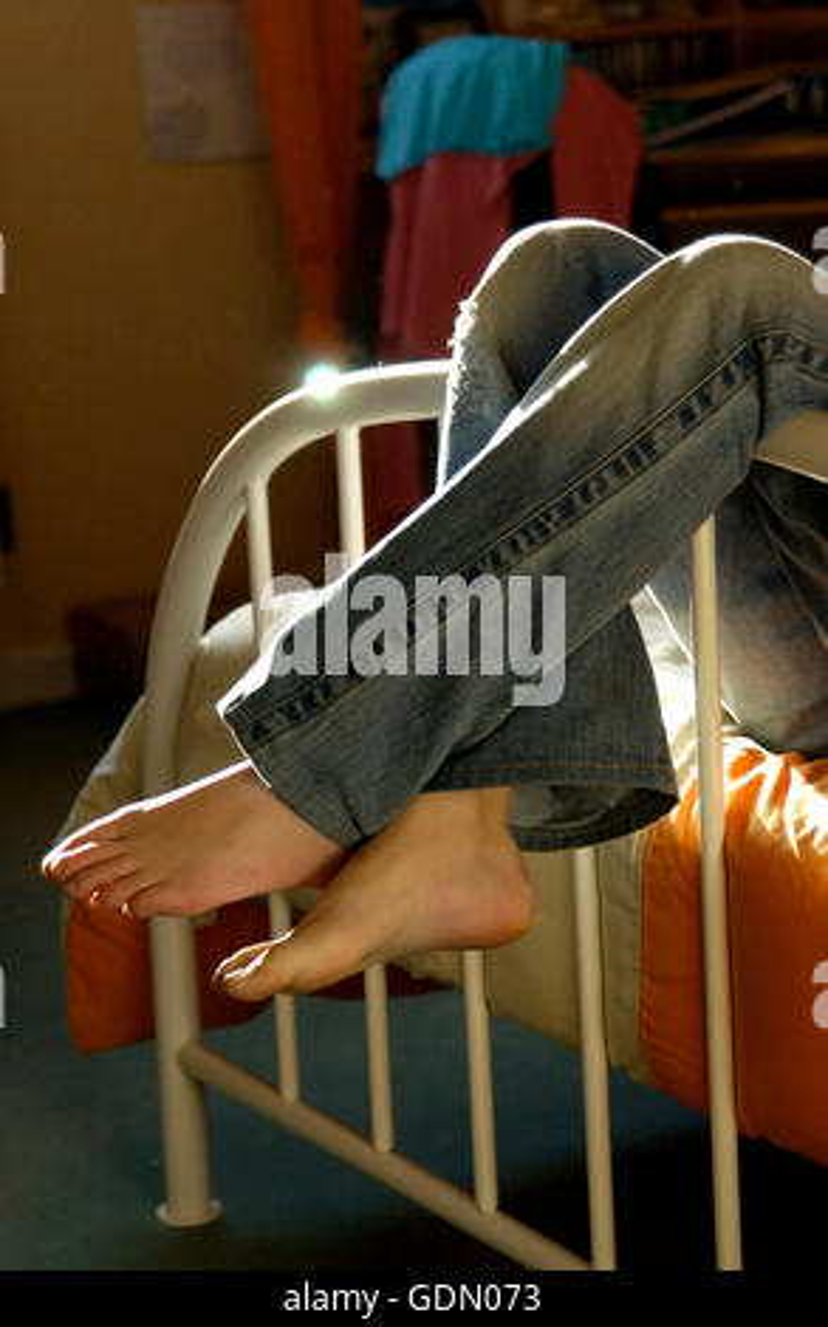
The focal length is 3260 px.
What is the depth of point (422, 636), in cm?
191.6
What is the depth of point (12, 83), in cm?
442.3
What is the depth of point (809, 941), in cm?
196.0
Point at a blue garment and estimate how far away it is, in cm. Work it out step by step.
Position in the image: (470, 100)
Endpoints: (380, 136), (563, 69)
Size in the image = sqrt((563 - 380)^2 + (136 - 69)^2) = 195 px
Real size ≈ 24.0 cm
Distance = focal length * real size / size in the image = 3260 * 24.0 / 195 = 401.2 cm
